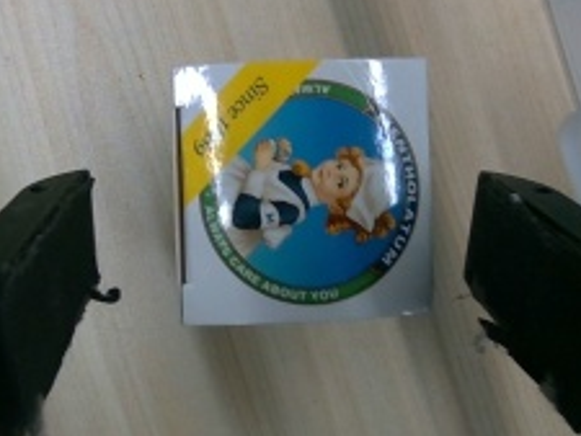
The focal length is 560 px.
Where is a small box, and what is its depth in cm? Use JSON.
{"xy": [300, 132], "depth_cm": 11.3}
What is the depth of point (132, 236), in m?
0.16
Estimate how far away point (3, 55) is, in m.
0.16
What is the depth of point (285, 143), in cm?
11.3
